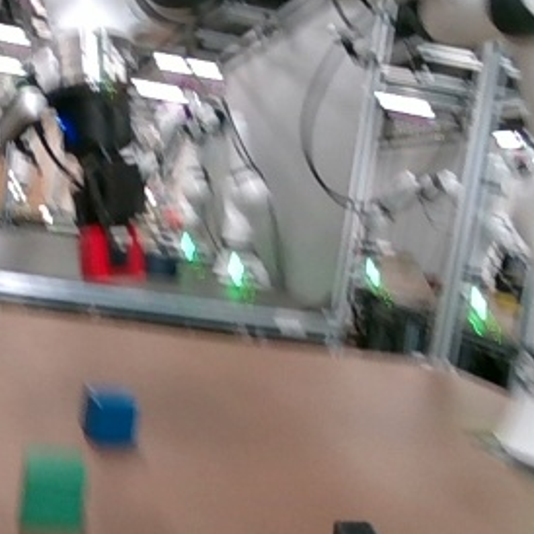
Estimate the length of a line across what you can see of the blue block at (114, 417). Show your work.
Real size ≈ 5.9 cm
Edges: (82, 414), (135, 419)
Apparent size = √((135 - 82)² + (419 - 414)²) = 53 px
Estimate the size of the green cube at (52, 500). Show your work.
Real size ≈ 6.5 cm
Edges: (51, 532), (55, 450)
Apparent size = √((55 - 51)² + (532 - 450)²) = 82 px
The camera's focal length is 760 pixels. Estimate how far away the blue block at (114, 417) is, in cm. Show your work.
Distance = focal length · real size / apparent size = 760 · 5.9 / 53 = 84.6 cm
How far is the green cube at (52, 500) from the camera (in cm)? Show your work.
Distance = focal length · real size / apparent size = 760 · 6.5 / 82 = 60.2 cm
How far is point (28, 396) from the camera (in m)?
0.981
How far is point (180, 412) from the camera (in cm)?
101.4
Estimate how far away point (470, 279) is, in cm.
175.1
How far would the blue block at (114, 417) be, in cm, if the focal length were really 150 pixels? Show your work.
Distance = focal length · real size / apparent size = 150 · 5.9 / 53 = 16.7 cm
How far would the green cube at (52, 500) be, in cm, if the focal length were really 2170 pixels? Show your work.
Distance = focal length · real size / apparent size = 2170 · 6.5 / 82 = 172.0 cm
